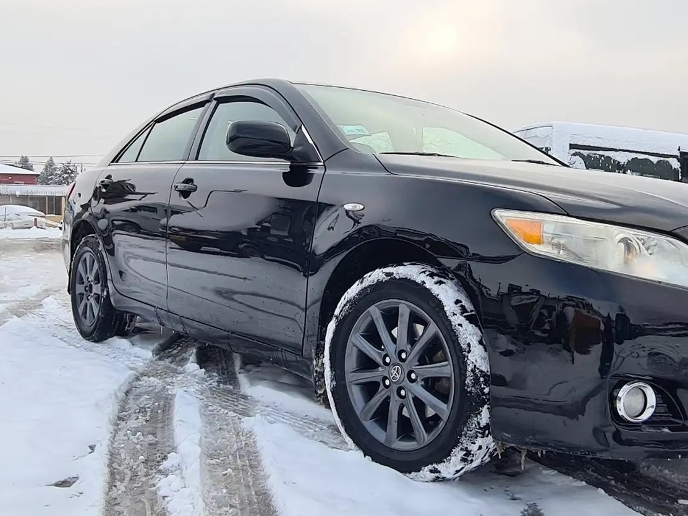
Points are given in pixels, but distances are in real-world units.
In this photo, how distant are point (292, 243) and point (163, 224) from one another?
3.80ft

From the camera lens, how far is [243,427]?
2776mm

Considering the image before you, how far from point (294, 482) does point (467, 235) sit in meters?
0.98

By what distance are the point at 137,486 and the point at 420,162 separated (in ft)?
4.86

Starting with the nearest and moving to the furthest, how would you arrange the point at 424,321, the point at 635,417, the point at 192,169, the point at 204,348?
the point at 635,417 < the point at 424,321 < the point at 192,169 < the point at 204,348

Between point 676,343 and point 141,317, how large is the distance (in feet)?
9.85

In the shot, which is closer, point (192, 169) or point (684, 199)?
point (684, 199)

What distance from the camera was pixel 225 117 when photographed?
348 centimetres

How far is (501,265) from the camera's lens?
1.99 meters

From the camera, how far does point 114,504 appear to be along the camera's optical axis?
214cm

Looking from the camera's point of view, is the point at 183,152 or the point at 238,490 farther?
the point at 183,152

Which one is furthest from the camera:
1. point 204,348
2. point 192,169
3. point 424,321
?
point 204,348

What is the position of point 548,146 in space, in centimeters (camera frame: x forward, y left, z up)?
(903, -287, 156)

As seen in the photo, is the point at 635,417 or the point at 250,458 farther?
the point at 250,458

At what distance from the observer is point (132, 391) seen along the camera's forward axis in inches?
131

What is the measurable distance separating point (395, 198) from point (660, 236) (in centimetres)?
88

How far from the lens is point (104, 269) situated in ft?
14.0

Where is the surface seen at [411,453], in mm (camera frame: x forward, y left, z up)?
(2190, -224, -635)

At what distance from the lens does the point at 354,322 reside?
239cm

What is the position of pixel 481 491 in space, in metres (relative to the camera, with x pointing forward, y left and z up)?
(2.17, -0.45, -0.75)

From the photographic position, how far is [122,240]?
4028mm

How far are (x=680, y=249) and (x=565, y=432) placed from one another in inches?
24.8

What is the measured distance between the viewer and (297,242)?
267cm
